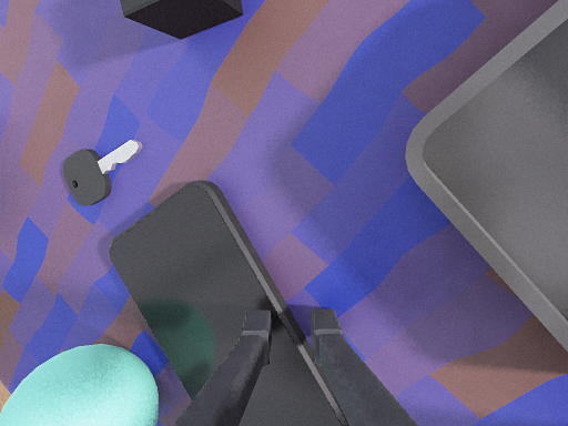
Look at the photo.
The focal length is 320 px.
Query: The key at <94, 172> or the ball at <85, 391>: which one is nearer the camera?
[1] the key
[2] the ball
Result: [2]
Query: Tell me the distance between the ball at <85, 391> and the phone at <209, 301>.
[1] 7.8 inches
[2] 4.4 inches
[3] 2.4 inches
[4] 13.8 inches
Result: [3]
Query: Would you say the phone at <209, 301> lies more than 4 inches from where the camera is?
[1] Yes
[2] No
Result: [1]
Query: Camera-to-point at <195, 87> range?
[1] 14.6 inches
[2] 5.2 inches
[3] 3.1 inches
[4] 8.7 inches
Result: [2]
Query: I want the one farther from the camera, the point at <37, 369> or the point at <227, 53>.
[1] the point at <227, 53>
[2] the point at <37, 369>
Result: [2]
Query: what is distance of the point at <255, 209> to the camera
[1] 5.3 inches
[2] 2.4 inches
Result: [1]
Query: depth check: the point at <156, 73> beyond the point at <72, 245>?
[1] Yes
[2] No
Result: [2]
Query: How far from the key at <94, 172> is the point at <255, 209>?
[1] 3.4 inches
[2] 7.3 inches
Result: [1]
